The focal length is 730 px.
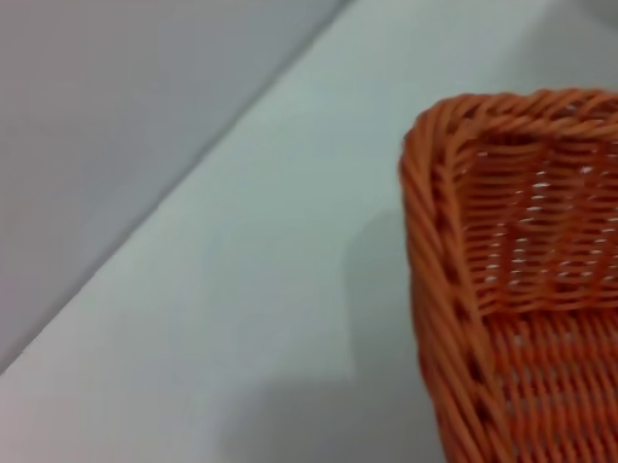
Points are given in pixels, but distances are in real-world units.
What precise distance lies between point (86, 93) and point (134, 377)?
146mm

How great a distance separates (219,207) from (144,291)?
2.47 inches

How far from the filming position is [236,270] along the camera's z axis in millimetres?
397

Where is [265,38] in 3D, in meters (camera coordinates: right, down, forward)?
(-0.025, -0.111, 0.422)

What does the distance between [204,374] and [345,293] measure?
82mm

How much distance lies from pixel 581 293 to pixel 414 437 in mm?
97

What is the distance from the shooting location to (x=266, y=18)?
41.4 cm

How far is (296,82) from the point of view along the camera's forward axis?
0.445 m

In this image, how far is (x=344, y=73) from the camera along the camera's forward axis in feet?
1.445

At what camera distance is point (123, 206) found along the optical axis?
1.351 ft

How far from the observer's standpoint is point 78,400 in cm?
38.6

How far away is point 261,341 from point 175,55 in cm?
15.3

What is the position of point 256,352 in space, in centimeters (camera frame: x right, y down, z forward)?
(-2.6, 6.1, 37.3)

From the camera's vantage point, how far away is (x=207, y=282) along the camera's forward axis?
0.398 meters

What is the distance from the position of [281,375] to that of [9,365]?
0.517ft

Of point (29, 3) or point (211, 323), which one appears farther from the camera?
point (211, 323)

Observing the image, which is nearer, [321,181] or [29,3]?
[29,3]

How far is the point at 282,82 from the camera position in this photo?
44.7 cm

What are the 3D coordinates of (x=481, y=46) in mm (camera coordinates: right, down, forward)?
(100, -108, 429)

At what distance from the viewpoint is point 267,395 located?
36.2cm

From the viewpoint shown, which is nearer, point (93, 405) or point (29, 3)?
point (29, 3)
